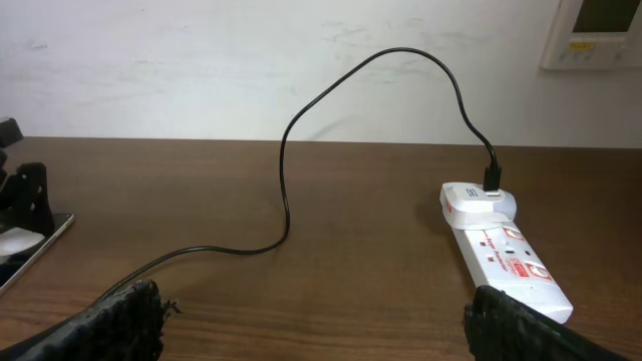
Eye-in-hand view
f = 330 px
How far left/right must the TCP travel to sit in line with the phone (inches)? -> Looks like 12.7 in to the left.
How much approach distance remains between the fingertips and the phone (inches)? -> 7.9 in from the fingertips.
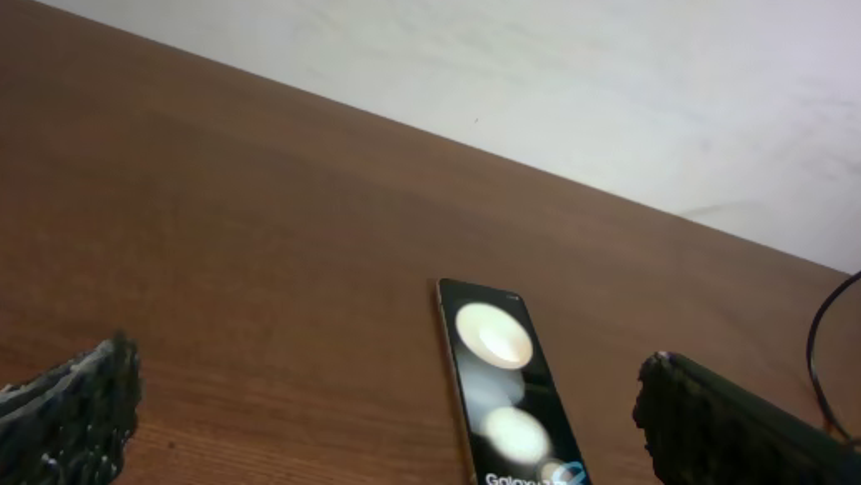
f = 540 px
How far left/right must the TCP travel to sit in line with the phone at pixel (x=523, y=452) (inches)? -> Looks like 2.7 in to the right.
How much approach distance remains between the fingertips and the phone (inches)? -> 5.2 in from the fingertips.
